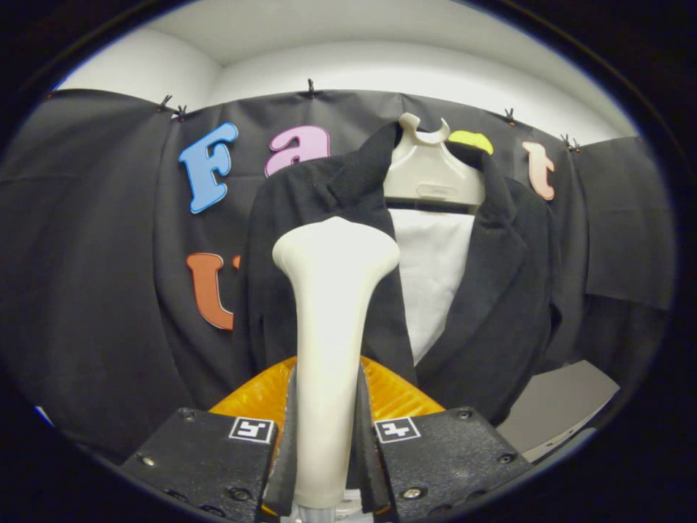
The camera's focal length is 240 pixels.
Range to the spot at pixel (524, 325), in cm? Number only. 21.6
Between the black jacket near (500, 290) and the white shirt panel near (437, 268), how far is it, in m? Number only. 0.078
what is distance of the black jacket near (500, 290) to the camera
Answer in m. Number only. 0.209
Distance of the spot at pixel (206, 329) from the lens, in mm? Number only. 675
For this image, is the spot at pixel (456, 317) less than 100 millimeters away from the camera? no
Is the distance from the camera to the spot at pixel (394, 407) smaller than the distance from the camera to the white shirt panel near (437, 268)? yes
